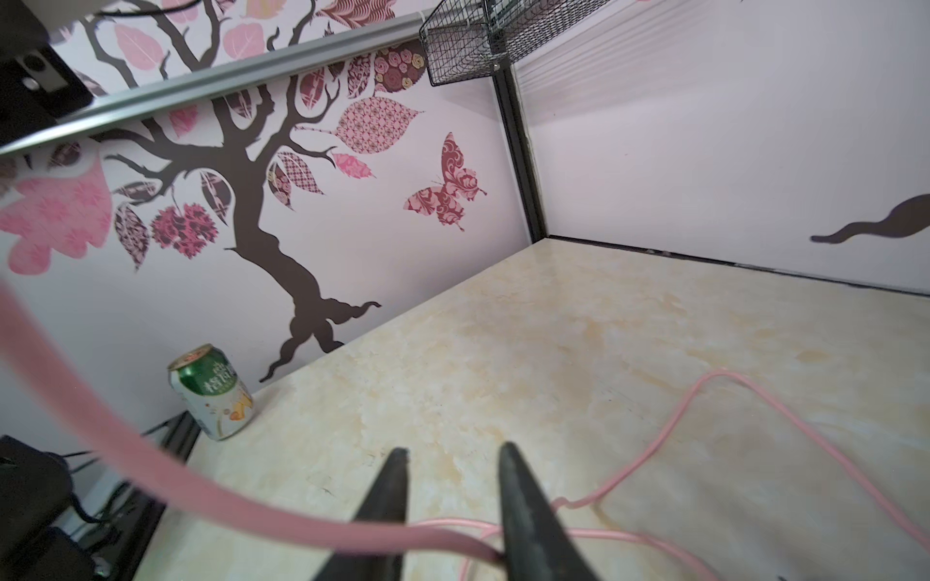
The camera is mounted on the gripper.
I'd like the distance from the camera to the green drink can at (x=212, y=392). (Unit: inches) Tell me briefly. The green drink can at (x=212, y=392) lies at roughly 17 in from the camera.
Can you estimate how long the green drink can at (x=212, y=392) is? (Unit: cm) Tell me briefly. The actual length of the green drink can at (x=212, y=392) is close to 12 cm.
